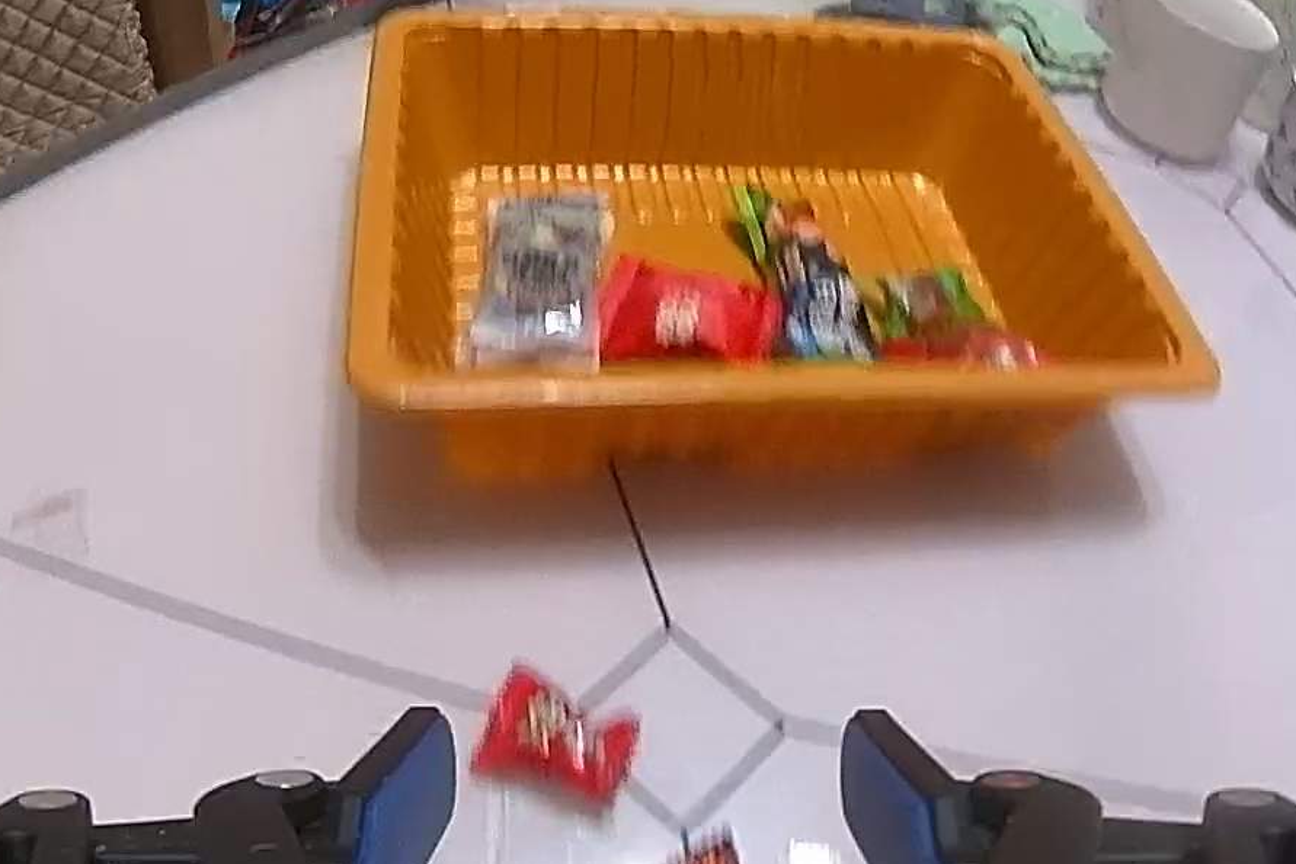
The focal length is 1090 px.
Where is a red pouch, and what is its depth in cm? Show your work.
Location: (658, 310)
Edges: (601, 308), (780, 308)
Size in pixels = 780 - 601 = 179 px
Physical size: about 6.4 cm
Distance from the camera = focal length * physical size / size in pixels = 1090 * 6.4 / 179 = 39.0 cm
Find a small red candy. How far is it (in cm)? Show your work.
Location: (536, 738)
Edges: (489, 715), (629, 768)
Size in pixels = sqrt((629 - 489)^2 + (768 - 715)^2) = 150 px
Physical size: about 4.1 cm
Distance from the camera = focal length * physical size / size in pixels = 1090 * 4.1 / 150 = 29.8 cm
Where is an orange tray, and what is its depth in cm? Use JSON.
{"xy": [924, 147], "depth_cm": 46.8}
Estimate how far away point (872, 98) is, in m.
0.45
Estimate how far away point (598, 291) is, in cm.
37.8
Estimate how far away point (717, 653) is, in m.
0.32
